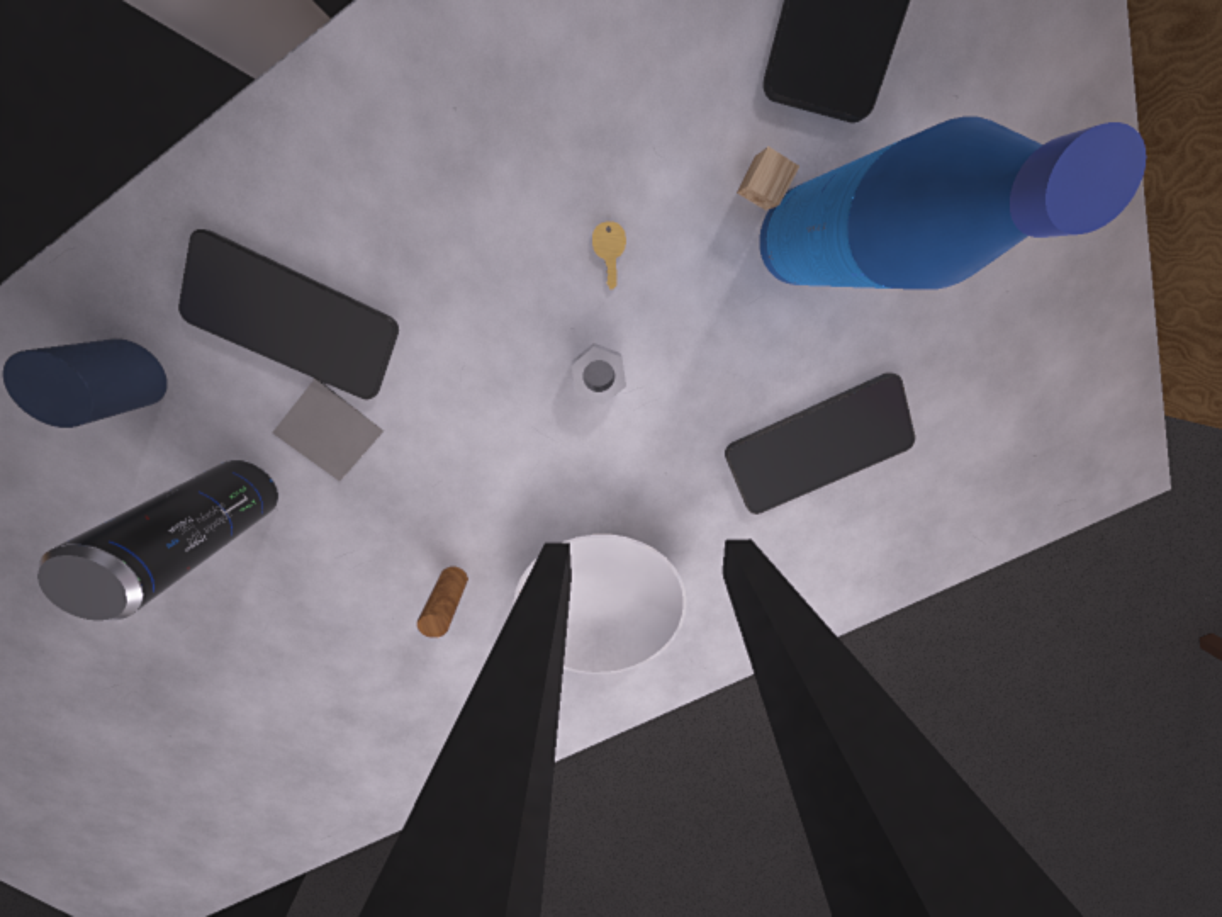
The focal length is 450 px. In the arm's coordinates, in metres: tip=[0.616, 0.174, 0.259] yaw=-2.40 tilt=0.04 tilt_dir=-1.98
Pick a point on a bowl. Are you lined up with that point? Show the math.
Bowl: at (618, 603)
Where the gripper would land: (610, 377)
Error right in the image ~ 0.005 m
Error up in the image ~ -0.220 m
Image right, in the arm's axes = (cos(yaw), sin(yaw)) = (cos(-2.40), sin(-2.40)) = (-0.737, -0.675)
Image up, in the arm's axes = (-sin(yaw), cos(yaw)) = (0.675, -0.737)
Move = error right * image right + error up * image up = 0.005 * (-0.737, -0.675) + (-0.220) * (0.675, -0.737) = (-0.152, 0.159) m
New position = tip + move = (0.616, 0.174) + (-0.152, 0.159) = (0.464, 0.333) m
Distance to move = sqrt((-0.152)**2 + 0.159**2) = 0.220 m
Lined up (within 0.02 m)? 0.220 >= 0.02, so no
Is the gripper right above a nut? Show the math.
Nut: at (598, 391)
Where the gripper would land: (610, 377)
Error right in the image ~ -0.010 m
Error up in the image ~ -0.007 m
Image right, in the arm's axes = (cos(yaw), sin(yaw)) = (cos(-2.40), sin(-2.40)) = (-0.737, -0.675)
Image up, in the arm's axes = (-sin(yaw), cos(yaw)) = (0.675, -0.737)
Move = error right * image right + error up * image up = -0.010 * (-0.737, -0.675) + (-0.007) * (0.675, -0.737) = (0.003, 0.012) m
New position = tip + move = (0.616, 0.174) + (0.003, 0.012) = (0.619, 0.186) m
Distance to move = sqrt(0.003**2 + 0.012**2) = 0.012 m
Lined up (within 0.02 m)? 0.012 < 0.02, so yes
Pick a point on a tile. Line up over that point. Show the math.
Tile: at (328, 430)
Where the gripper would land: (610, 377)
Error right in the image ~ -0.227 m
Error up in the image ~ -0.038 m
Image right, in the arm's axes = (cos(yaw), sin(yaw)) = (cos(-2.40), sin(-2.40)) = (-0.737, -0.675)
Image up, in the arm's axes = (-sin(yaw), cos(yaw)) = (0.675, -0.737)
Move = error right * image right + error up * image up = -0.227 * (-0.737, -0.675) + (-0.038) * (0.675, -0.737) = (0.142, 0.181) m
New position = tip + move = (0.616, 0.174) + (0.142, 0.181) = (0.758, 0.355) m
Distance to move = sqrt(0.142**2 + 0.181**2) = 0.230 m
Lined up before moving (within 0.02 m)? 0.230 >= 0.02, so no
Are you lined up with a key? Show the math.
Key: at (610, 248)
Where the gripper would land: (610, 377)
Error right in the image ~ 0.002 m
Error up in the image ~ 0.092 m
Image right, in the arm's axes = (cos(yaw), sin(yaw)) = (cos(-2.40), sin(-2.40)) = (-0.737, -0.675)
Image up, in the arm's axes = (-sin(yaw), cos(yaw)) = (0.675, -0.737)
Move = error right * image right + error up * image up = 0.002 * (-0.737, -0.675) + 0.092 * (0.675, -0.737) = (0.061, -0.069) m
New position = tip + move = (0.616, 0.174) + (0.061, -0.069) = (0.677, 0.105) m
Distance to move = sqrt(0.061**2 + (-0.069)**2) = 0.092 m
Lined up (within 0.02 m)? 0.092 >= 0.02, so no
